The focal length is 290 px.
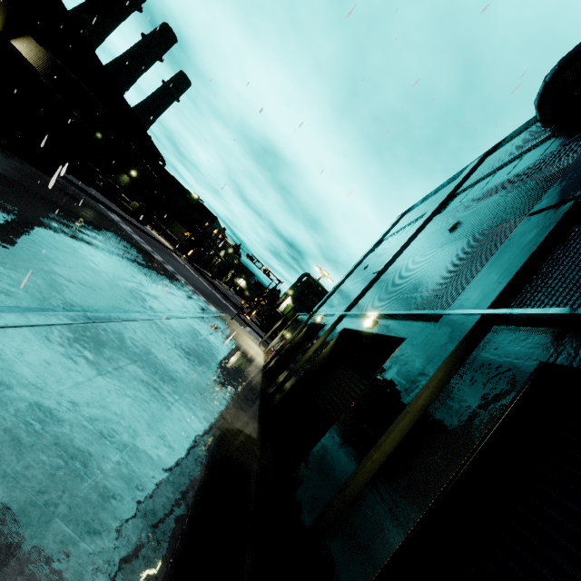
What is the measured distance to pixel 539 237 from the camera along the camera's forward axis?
458 cm

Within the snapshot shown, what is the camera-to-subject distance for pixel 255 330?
42.9m

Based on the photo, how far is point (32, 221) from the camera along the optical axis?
31.5ft

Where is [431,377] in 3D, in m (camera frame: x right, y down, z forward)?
(2.00, 1.23, 4.12)

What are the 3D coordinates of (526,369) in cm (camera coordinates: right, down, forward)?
(263, 88, 324)

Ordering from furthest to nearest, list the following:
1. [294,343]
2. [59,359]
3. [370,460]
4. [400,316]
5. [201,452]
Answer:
1. [294,343]
2. [400,316]
3. [201,452]
4. [59,359]
5. [370,460]

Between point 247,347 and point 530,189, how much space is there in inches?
739

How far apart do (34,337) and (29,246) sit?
4862 millimetres

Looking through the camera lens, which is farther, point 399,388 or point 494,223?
point 494,223

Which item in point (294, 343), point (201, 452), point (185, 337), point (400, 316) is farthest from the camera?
point (294, 343)

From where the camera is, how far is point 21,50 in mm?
25266

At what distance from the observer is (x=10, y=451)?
2.91 meters

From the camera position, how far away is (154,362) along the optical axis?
7203 millimetres

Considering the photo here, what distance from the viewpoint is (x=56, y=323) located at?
17.4 ft

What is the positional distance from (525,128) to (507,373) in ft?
41.6

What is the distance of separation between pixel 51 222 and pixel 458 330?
13.8 m

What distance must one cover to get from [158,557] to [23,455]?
180 cm

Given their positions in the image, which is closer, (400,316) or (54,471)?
(54,471)

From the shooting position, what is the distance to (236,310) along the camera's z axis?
52.6 metres

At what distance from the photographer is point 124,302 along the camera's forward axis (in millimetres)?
10008

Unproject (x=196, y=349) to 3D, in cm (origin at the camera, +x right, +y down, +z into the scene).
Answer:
(-357, 222, 1102)

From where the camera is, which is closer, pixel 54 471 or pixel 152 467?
pixel 54 471

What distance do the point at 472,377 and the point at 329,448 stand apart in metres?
2.84
